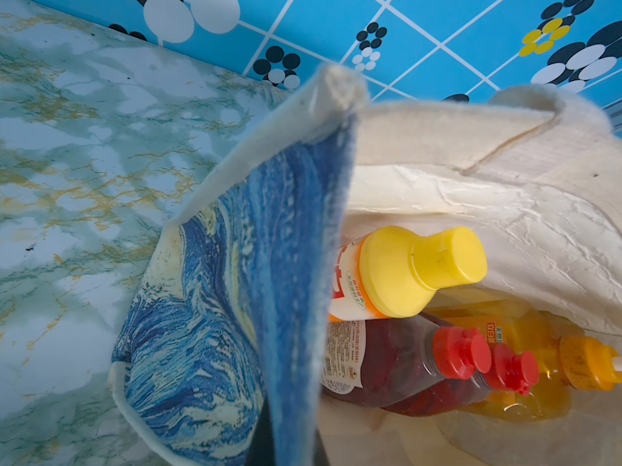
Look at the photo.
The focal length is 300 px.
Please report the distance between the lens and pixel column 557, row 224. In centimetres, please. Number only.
19.0
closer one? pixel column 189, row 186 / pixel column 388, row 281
pixel column 388, row 281
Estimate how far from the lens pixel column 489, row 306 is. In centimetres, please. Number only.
31.2
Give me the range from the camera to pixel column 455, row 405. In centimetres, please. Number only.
26.3
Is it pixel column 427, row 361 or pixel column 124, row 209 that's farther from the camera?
pixel column 124, row 209
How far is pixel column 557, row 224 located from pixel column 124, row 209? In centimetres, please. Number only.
34.0
